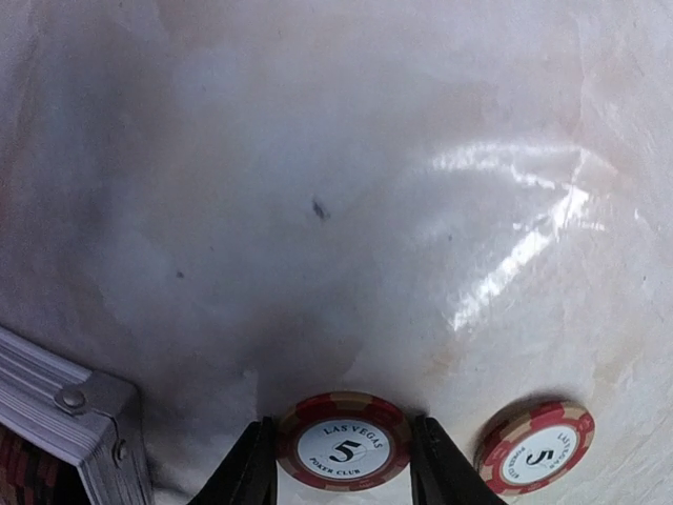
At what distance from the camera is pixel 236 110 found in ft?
0.23

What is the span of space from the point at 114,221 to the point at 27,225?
0.03 meters

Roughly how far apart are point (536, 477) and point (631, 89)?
0.385 ft

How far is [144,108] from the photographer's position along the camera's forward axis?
7.1 cm

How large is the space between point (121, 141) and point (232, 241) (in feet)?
0.12

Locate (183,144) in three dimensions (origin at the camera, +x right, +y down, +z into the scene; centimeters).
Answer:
(-3.3, -2.3, 7.3)

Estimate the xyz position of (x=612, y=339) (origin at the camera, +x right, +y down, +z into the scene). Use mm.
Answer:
(80, 25, 85)

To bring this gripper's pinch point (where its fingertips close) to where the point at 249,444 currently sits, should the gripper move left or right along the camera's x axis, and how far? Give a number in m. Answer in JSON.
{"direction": "left", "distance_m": 0.022}

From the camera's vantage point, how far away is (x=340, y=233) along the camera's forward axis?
0.08m

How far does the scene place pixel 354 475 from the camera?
0.310 ft

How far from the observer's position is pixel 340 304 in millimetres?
83

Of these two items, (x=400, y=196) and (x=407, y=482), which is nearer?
(x=400, y=196)

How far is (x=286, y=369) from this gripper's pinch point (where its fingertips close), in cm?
2.6

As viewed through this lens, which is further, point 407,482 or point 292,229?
point 407,482

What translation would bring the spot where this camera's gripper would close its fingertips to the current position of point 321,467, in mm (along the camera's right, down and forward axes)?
(-6, 10, -1)

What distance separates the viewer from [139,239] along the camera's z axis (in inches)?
3.14

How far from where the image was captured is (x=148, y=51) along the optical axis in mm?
67

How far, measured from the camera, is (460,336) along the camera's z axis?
0.09m

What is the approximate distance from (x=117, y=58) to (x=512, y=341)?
0.387 ft

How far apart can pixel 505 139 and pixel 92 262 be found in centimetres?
10.3

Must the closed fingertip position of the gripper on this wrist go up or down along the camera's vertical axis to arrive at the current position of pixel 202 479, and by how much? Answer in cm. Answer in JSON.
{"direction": "down", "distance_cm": 2.6}

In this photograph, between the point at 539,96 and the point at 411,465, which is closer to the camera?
the point at 539,96

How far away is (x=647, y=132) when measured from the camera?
68mm

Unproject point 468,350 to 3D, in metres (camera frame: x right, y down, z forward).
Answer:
(0.032, 0.024, 0.086)

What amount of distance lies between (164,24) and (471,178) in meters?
0.07
